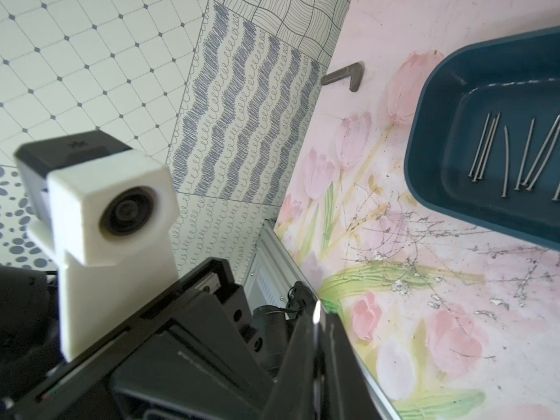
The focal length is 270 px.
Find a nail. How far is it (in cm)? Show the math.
Position in the image: (534, 117)
Edge pixels: (516, 190), (532, 119)
Apparent size = √((532 − 516)² + (190 − 119)²) = 73 px
Real size ≈ 7.1 cm
Depth = focal length × real size ÷ apparent size = 270 × 7.1 ÷ 73 = 26.3 cm
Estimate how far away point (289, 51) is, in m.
0.577
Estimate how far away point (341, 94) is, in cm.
53.2
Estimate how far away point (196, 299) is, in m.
0.133
